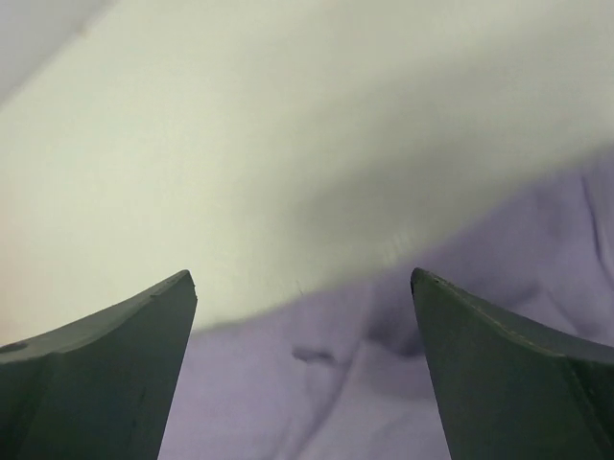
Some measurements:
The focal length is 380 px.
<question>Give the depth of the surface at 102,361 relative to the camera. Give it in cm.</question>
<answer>About 8.2 centimeters.</answer>
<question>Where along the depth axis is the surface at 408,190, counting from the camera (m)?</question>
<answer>About 0.195 meters.</answer>
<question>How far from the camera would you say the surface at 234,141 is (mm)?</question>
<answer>About 240 millimeters.</answer>
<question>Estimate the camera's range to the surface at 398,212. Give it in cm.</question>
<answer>About 19.8 centimeters.</answer>
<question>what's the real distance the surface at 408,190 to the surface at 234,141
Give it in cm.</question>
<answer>About 11.5 centimeters.</answer>
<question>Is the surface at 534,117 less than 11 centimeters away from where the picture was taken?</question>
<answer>No.</answer>
